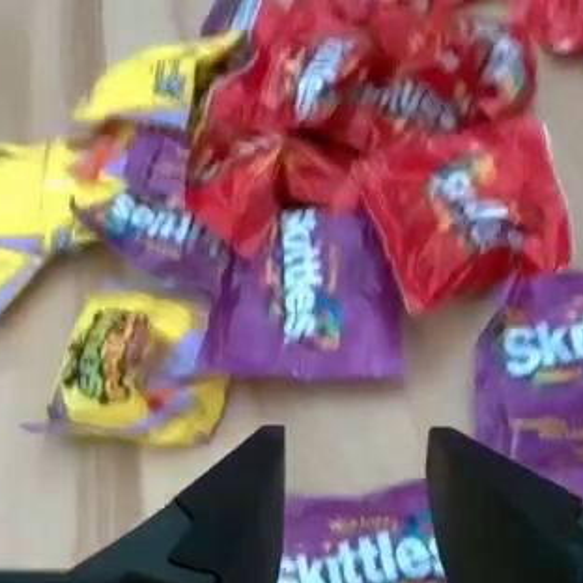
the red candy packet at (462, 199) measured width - 6 cm
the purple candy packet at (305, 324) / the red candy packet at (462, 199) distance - 7 cm
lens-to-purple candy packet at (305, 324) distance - 21 cm
